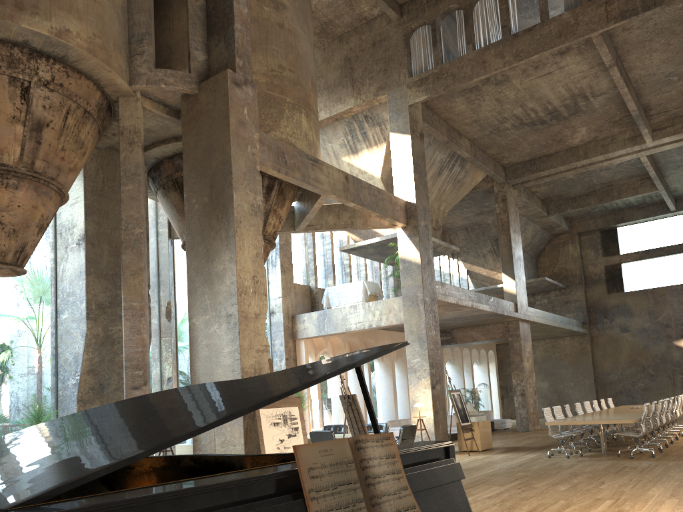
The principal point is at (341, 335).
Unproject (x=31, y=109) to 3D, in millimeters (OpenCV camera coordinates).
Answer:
(-4236, -3088, 7997)

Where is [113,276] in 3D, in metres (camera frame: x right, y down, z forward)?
(-4.19, -1.08, 10.78)

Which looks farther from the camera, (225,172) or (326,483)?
(225,172)

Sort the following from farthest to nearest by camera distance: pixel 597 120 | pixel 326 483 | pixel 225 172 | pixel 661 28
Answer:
pixel 597 120 > pixel 661 28 > pixel 225 172 > pixel 326 483

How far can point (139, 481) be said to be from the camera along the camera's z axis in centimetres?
216

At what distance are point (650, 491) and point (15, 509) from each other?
27.5ft

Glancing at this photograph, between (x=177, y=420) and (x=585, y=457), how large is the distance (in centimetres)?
1183

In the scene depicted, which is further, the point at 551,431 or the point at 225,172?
the point at 551,431

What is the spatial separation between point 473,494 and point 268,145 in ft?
22.9

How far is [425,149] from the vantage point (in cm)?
1776

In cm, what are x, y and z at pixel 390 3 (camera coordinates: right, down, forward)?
(124, -836, 1477)

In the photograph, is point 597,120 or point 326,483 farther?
point 597,120

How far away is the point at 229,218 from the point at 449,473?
7421mm

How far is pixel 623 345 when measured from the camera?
88.7 feet

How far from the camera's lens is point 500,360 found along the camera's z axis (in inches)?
1185

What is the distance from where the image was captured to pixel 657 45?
45.7 ft

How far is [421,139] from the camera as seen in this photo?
15258 millimetres

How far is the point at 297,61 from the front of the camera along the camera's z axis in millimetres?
11839

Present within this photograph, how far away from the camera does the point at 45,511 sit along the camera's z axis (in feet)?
3.09

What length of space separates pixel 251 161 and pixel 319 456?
824 centimetres

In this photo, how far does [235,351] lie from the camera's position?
834 cm

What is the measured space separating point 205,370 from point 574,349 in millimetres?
23350

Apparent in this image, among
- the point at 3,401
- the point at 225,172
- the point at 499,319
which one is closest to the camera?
the point at 225,172
